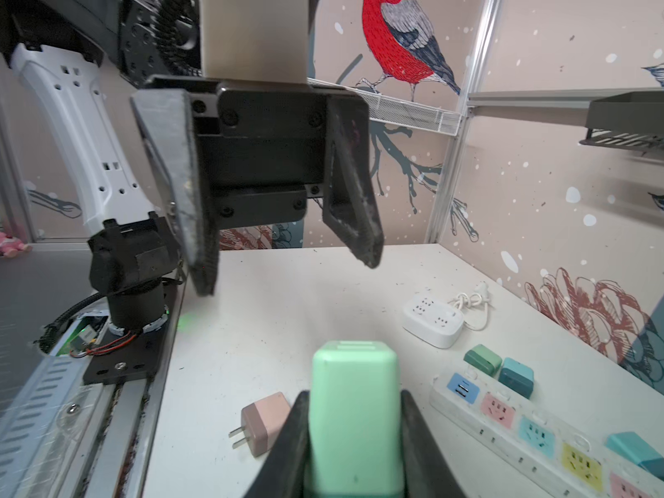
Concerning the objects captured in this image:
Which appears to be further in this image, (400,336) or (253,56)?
(400,336)

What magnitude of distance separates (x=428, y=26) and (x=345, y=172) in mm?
806

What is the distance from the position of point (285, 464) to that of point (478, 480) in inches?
12.88

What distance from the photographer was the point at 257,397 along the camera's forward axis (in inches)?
13.73

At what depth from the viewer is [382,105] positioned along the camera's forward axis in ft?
2.34

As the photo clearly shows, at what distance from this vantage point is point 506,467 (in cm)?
29.6

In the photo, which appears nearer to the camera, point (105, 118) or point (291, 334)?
point (105, 118)

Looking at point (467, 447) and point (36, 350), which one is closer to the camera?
point (467, 447)

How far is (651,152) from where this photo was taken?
1.468 feet

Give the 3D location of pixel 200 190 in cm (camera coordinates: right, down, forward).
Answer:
(-4.3, -1.8, 9.6)

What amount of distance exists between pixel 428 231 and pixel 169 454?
33.83 inches

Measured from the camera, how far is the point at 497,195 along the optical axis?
0.73 meters

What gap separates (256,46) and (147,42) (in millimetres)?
138

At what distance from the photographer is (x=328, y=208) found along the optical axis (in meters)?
0.16

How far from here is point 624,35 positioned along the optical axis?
47.3 cm

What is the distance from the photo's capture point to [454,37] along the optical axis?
724 mm

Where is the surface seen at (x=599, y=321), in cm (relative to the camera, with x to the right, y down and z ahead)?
(53.9, 13.7, 51.9)
